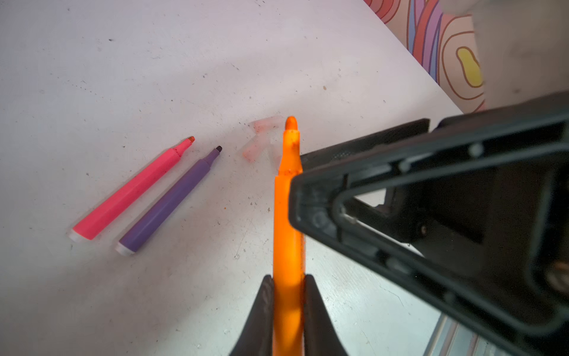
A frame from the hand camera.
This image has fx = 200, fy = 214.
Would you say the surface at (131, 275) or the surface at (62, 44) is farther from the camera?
Looking at the surface at (131, 275) and the surface at (62, 44), the one further back is the surface at (62, 44).

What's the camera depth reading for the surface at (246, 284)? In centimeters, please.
Measured from the camera, the surface at (246, 284) is 18.8 centimetres away.

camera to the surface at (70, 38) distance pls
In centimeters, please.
The depth of the surface at (70, 38) is 22.0 centimetres.

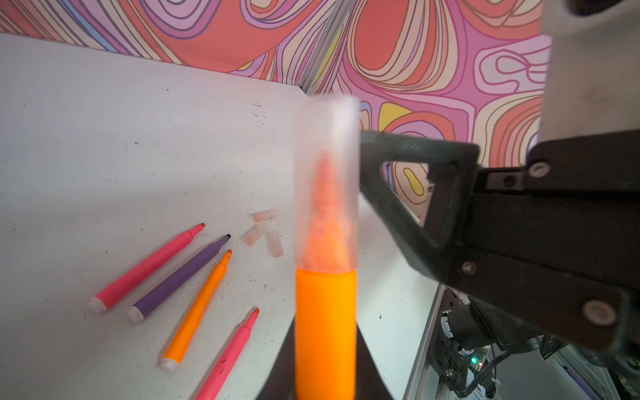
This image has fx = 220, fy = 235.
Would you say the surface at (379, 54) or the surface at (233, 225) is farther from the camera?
Looking at the surface at (379, 54) and the surface at (233, 225), the one further back is the surface at (379, 54).

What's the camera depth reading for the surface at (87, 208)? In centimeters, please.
Measured from the camera, the surface at (87, 208) is 24.0 centimetres away.

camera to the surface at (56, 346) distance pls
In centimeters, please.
The depth of the surface at (56, 346) is 17.5 centimetres.

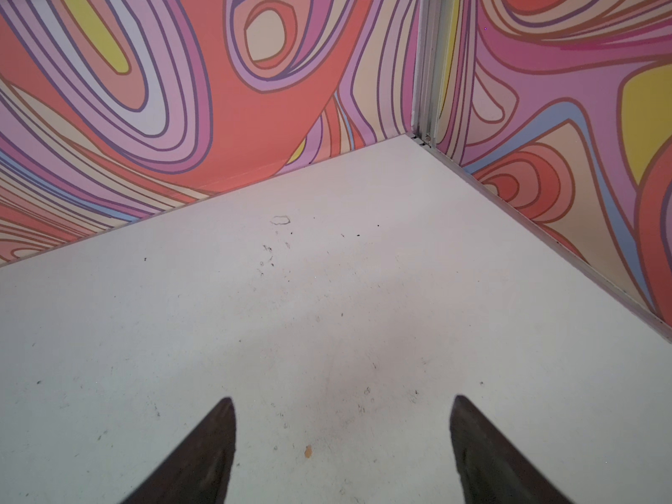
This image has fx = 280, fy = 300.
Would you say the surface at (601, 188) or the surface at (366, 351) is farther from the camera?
Looking at the surface at (601, 188) and the surface at (366, 351), the one further back is the surface at (601, 188).

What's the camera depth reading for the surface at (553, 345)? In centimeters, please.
Measured from the camera, the surface at (553, 345) is 25.0 centimetres away.

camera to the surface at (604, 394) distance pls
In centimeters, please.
The depth of the surface at (604, 394) is 22.2 centimetres.

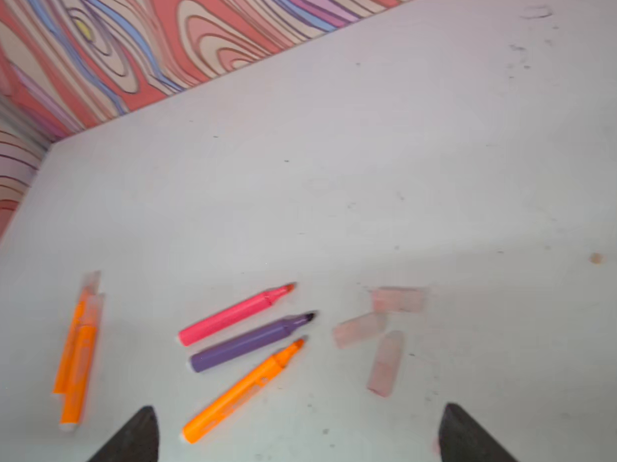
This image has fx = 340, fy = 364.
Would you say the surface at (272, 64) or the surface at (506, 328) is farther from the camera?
Looking at the surface at (272, 64) and the surface at (506, 328), the one further back is the surface at (272, 64).

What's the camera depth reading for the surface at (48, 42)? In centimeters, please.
Measured from the camera, the surface at (48, 42) is 55.5 centimetres away.

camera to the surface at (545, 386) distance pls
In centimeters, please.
The depth of the surface at (545, 386) is 21.3 centimetres.

